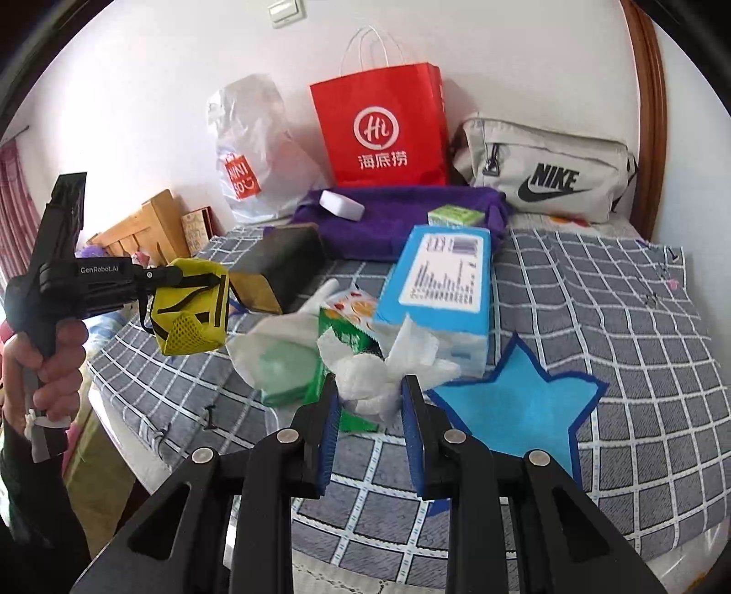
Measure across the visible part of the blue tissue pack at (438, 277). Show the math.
Physical size ≈ 8.7 cm
Edges: (392, 273), (489, 282)
Apparent size = √((489 - 392)² + (282 - 273)²) = 97 px
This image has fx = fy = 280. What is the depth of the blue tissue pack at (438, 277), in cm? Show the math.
Depth = focal length × physical size / apparent size = 280 × 8.7 / 97 = 25.1 cm
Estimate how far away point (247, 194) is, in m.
0.516
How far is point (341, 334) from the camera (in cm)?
25.5
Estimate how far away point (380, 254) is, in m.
0.364
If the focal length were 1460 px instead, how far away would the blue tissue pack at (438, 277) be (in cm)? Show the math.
Depth = focal length × physical size / apparent size = 1460 × 8.7 / 97 = 130.9 cm
